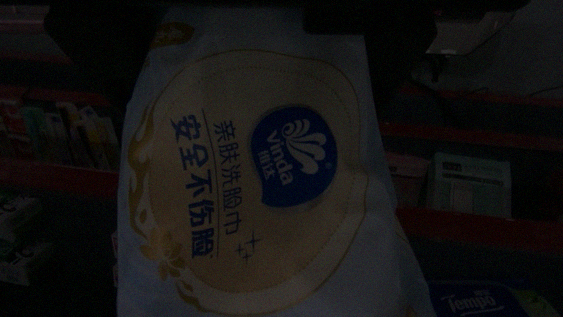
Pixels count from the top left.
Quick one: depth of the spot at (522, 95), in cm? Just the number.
106.4
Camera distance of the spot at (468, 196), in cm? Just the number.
68.2
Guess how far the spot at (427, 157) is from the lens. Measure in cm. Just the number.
72.4
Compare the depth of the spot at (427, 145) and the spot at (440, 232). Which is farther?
spot at (427, 145)
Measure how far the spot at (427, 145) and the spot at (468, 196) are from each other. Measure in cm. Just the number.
15.2
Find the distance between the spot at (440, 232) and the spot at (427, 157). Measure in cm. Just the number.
43.2
